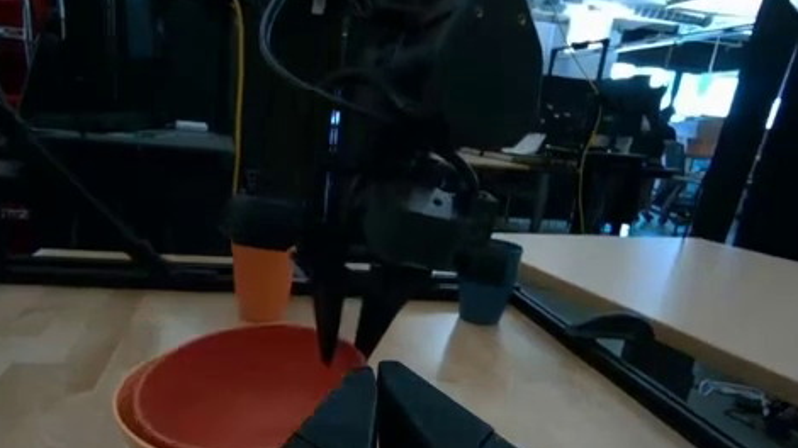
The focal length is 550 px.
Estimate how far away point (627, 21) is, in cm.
415.3
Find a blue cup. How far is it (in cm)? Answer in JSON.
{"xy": [489, 263], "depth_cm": 69.5}
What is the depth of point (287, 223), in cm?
33.5
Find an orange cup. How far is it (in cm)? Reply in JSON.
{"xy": [264, 267], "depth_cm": 63.9}
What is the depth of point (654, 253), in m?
1.233
